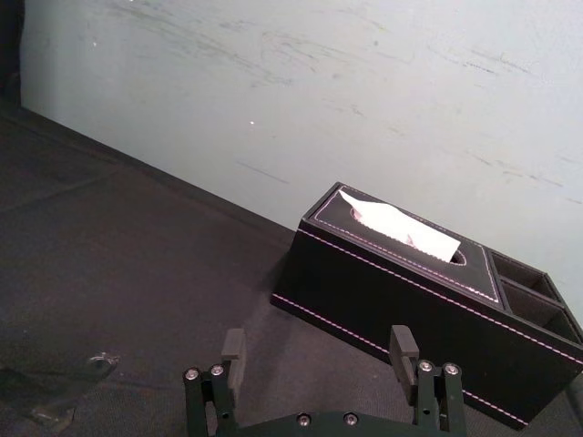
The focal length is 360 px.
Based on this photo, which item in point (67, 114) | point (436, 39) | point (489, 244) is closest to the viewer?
point (436, 39)

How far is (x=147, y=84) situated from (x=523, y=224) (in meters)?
0.79

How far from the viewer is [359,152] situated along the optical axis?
66.2 cm

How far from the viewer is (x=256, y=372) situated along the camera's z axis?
269mm

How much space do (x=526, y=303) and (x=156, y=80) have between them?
2.506ft

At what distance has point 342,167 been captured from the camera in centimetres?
68.4

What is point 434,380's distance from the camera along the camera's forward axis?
0.15m

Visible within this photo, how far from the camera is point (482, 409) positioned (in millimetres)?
303

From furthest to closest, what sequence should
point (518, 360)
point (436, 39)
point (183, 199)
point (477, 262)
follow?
point (436, 39) > point (183, 199) > point (477, 262) > point (518, 360)

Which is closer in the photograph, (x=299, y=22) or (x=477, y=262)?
(x=477, y=262)

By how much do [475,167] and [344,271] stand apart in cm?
42.4

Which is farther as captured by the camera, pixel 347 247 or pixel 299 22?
pixel 299 22

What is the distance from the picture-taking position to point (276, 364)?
0.924ft

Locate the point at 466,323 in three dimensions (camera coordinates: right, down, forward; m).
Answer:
(0.134, 0.078, 0.279)

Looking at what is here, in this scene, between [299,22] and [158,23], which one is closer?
[299,22]

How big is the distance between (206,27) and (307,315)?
1.985ft

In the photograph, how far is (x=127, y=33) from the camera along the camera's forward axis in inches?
29.06

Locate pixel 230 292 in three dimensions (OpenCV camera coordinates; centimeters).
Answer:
(-6.0, 6.4, 33.6)

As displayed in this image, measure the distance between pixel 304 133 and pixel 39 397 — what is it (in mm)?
578

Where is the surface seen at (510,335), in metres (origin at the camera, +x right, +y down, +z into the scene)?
(0.163, 0.084, 0.269)

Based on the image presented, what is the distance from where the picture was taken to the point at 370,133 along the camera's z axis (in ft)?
2.11

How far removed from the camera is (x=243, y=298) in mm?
335

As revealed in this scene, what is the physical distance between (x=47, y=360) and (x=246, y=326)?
141mm
